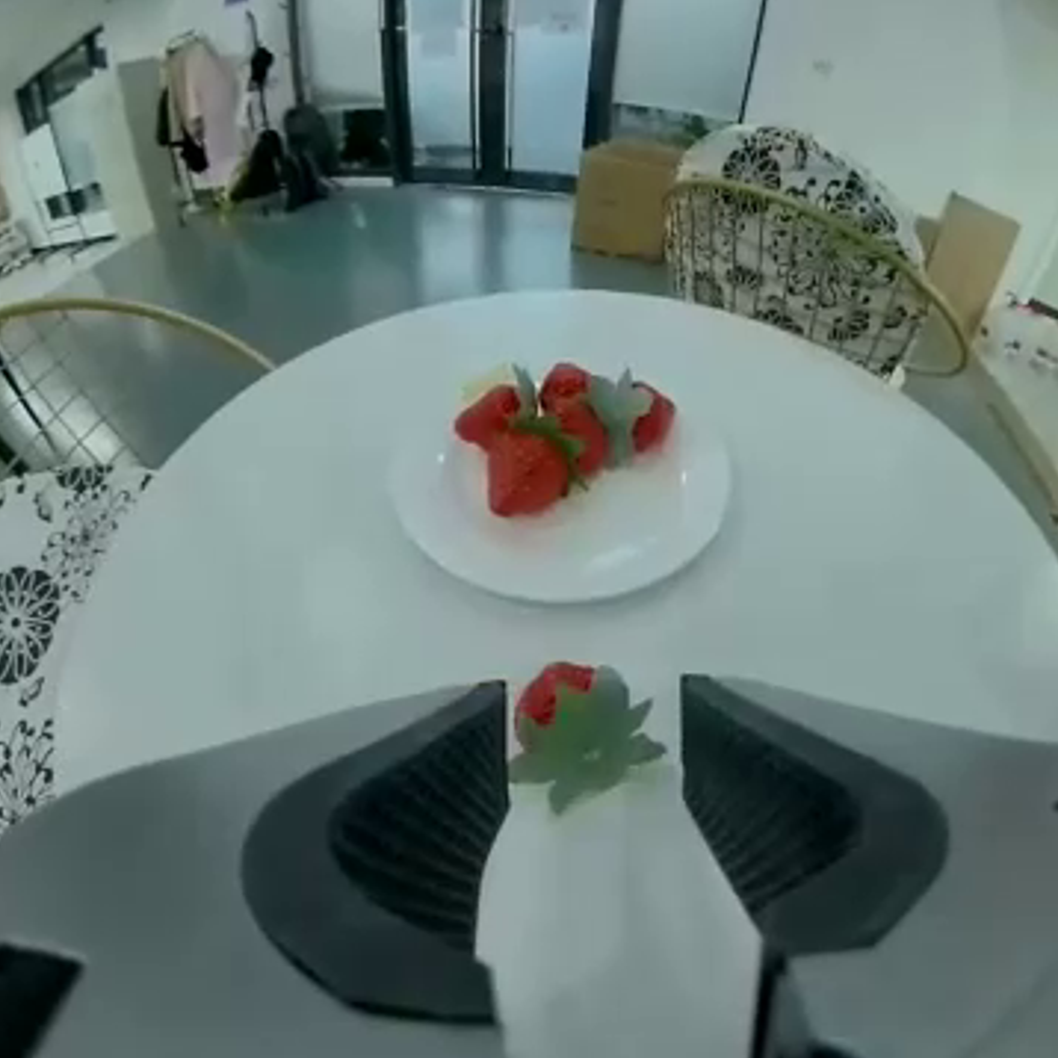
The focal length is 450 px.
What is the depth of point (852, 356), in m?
0.534
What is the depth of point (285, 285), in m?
1.958
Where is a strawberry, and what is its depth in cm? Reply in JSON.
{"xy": [542, 713], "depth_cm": 10.1}
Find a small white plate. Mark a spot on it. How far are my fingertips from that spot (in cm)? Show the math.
Where the fingertips would meet: at (629, 671), depth: about 11.0 cm
Small white plate: at (622, 536), depth: about 17.4 cm
Forward = object depth - fingertip depth = 17.4 - 11.0 = 6.4 cm
Right of the fingertips: about 0.1 cm
Down from the fingertips: about -2.6 cm
Distance = sqrt(forward^2 + right^2 + down^2) = sqrt(6.4^2 + 0.1^2 + (-2.6)^2) = 6.9 cm
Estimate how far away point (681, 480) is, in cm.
20.0
